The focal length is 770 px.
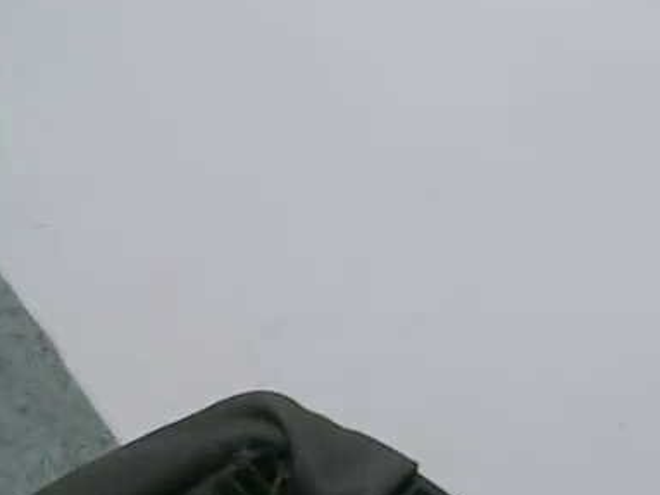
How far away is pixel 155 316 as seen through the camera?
575 mm

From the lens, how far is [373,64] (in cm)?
51.8

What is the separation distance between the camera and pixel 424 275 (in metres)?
0.505

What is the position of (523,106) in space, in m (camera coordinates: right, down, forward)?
(0.122, -0.089, 0.491)

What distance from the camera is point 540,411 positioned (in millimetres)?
479

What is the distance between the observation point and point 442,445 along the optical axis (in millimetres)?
500

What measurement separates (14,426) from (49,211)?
0.173 m

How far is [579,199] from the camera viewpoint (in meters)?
0.481

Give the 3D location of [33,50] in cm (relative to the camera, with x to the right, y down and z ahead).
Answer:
(-21.3, -14.1, 59.6)

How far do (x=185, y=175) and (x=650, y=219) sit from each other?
0.310 m

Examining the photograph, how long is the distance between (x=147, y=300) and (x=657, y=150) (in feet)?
1.191

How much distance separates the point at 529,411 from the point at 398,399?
3.38 inches

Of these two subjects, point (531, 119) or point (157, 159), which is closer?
point (531, 119)

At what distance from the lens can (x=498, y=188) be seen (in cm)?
48.8

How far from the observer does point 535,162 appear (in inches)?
19.20

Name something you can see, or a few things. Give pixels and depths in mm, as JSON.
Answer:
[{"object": "pale wall", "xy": [509, 157], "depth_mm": 492}]

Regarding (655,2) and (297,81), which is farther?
(297,81)
